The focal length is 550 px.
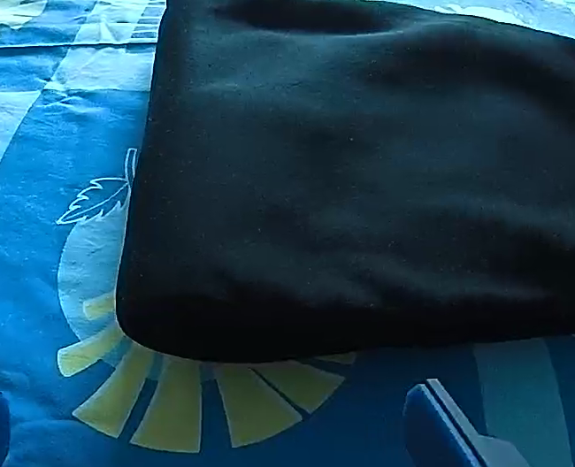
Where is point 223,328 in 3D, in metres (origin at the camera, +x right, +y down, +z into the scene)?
(-0.019, 0.029, 0.163)

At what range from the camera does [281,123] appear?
210mm

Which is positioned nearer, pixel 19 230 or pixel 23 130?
pixel 19 230

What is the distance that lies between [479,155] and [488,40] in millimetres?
86

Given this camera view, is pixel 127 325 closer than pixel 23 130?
Yes

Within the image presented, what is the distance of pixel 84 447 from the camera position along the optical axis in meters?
0.163

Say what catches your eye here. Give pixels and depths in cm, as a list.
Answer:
- black pants [402,173]: 20.6 cm

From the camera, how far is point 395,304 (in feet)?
0.561

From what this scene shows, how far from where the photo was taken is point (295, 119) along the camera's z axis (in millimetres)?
213

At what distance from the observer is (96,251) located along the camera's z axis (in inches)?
8.55

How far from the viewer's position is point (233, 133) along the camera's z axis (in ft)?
0.665

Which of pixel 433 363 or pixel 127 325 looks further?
pixel 433 363

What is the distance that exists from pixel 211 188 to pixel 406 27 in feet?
0.501

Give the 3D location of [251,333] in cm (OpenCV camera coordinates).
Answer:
(-1.1, 3.1, 16.6)

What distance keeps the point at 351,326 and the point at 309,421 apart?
40 mm

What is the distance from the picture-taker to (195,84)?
0.732 ft

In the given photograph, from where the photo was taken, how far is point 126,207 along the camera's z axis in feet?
0.776

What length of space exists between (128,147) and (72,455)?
0.511 feet
